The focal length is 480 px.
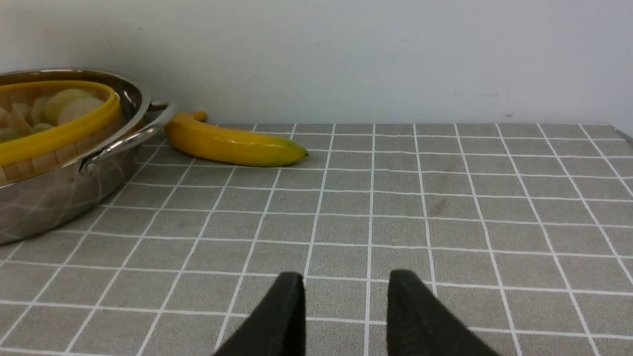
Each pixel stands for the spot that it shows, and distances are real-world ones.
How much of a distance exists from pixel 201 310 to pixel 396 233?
0.168 metres

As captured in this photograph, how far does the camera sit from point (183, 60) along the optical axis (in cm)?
58.3

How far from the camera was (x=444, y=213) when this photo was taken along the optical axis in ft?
1.393

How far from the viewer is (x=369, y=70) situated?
22.16 inches

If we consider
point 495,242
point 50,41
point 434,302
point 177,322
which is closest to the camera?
point 434,302

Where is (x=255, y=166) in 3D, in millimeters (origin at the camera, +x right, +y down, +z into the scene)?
(-65, -13, 514)

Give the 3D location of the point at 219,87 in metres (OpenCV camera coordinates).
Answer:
(-0.119, -0.112, 0.598)

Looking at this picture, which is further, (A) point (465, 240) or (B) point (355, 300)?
(A) point (465, 240)

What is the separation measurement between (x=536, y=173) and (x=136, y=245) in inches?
15.01

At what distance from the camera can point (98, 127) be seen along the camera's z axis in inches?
17.29

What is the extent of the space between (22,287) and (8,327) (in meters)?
0.041

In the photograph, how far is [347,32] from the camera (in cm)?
54.0

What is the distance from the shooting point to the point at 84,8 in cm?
55.9

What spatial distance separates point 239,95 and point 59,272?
0.977 feet

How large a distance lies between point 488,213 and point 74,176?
1.161 ft

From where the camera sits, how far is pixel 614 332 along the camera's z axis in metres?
0.302

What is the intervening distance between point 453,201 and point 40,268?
35.4 cm

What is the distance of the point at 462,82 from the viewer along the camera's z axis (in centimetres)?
55.8

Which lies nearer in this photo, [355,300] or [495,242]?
[355,300]

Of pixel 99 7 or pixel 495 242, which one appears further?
pixel 99 7

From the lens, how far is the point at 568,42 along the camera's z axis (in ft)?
1.698

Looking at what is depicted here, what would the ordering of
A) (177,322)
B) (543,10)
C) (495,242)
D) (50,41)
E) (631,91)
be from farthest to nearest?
(50,41) → (631,91) → (543,10) → (495,242) → (177,322)

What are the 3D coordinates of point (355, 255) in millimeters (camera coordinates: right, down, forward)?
(31, 62, 382)
